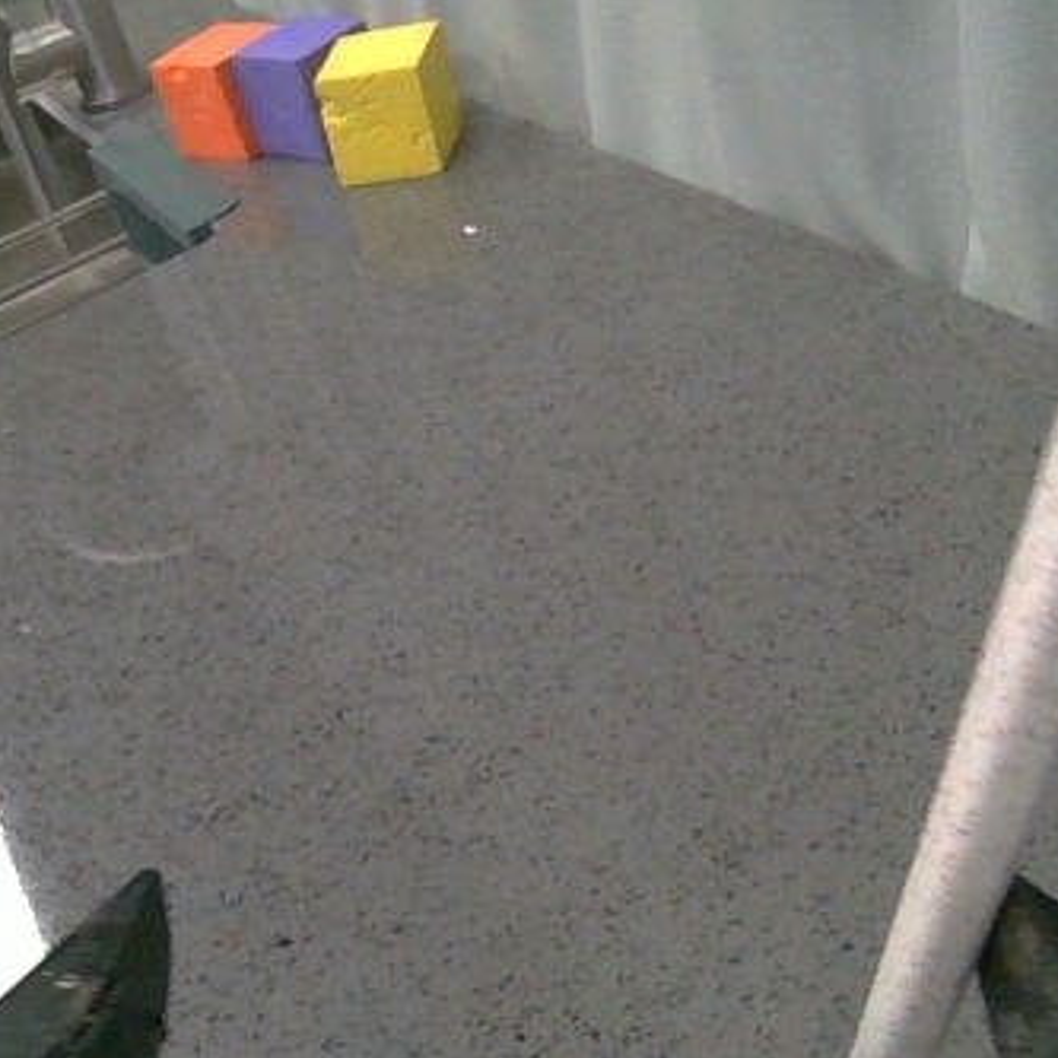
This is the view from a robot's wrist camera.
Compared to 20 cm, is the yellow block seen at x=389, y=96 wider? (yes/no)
no
